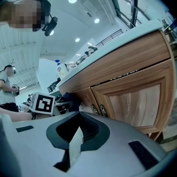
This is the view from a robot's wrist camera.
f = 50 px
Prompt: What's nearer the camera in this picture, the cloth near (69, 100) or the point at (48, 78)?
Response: cloth near (69, 100)

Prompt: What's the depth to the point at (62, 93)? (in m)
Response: 0.366

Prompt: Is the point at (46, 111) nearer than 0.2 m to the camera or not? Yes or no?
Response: Yes

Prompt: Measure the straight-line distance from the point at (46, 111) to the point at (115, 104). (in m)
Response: 0.240

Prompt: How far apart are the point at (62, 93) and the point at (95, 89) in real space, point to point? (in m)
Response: 0.284

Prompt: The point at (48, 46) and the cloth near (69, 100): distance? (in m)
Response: 5.507

